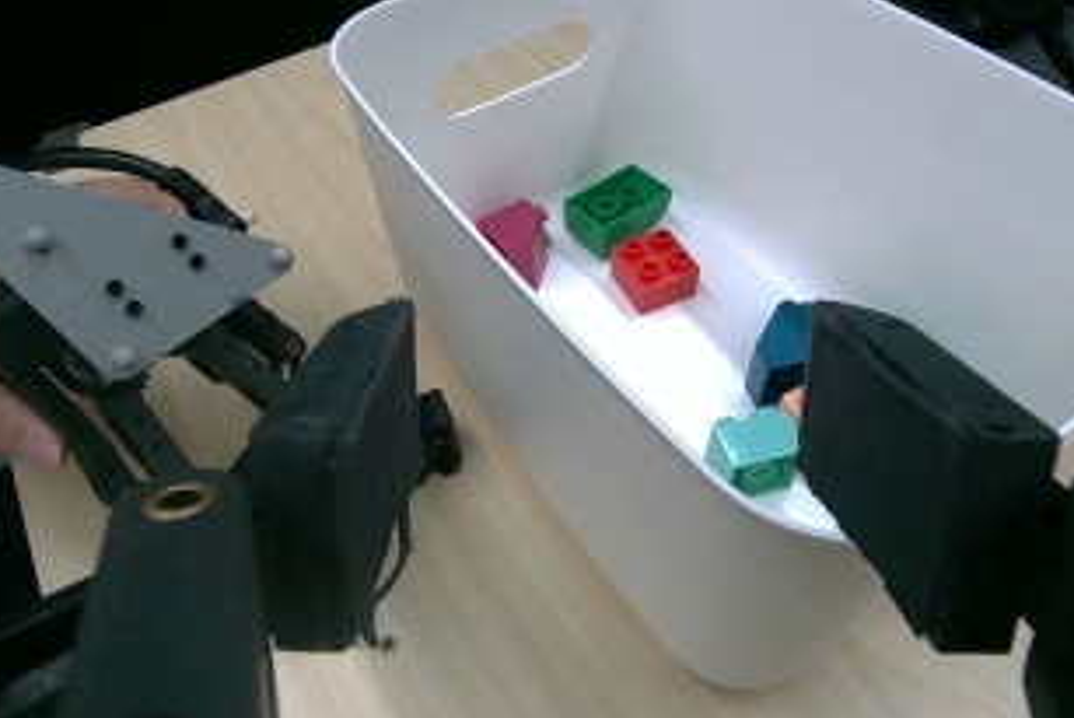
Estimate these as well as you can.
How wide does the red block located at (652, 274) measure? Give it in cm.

3.6 cm

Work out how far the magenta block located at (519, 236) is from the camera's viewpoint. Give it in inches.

14.4 in

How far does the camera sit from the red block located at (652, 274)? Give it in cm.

35.5 cm

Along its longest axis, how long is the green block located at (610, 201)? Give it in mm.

52 mm

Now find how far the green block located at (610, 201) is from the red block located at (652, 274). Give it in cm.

5.5 cm

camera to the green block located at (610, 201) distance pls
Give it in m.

0.390 m

